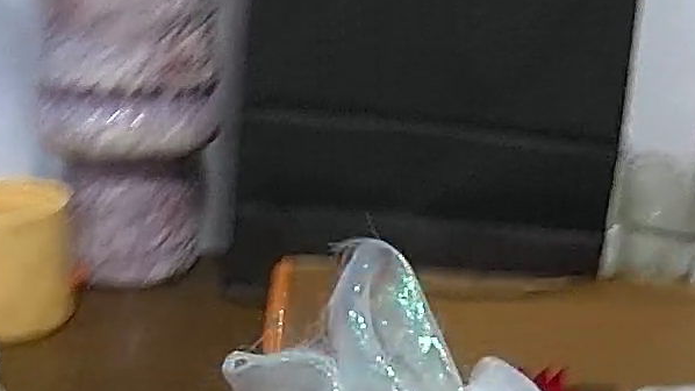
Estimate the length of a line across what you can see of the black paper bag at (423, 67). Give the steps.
Real size ~ 25.1 cm
Endpoints: (243, 45), (627, 92)
Apparent size = sqrt((627 - 243)**2 + (92 - 45)**2) = 387 px
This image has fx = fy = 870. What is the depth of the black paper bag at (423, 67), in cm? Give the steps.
Distance from the camera = focal length * real size / apparent size = 870 * 25.1 / 387 = 56.4 cm
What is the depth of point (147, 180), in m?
0.564
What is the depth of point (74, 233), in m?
0.572
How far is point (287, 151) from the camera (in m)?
0.557
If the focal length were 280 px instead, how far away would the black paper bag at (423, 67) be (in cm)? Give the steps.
Distance from the camera = focal length * real size / apparent size = 280 * 25.1 / 387 = 18.2 cm
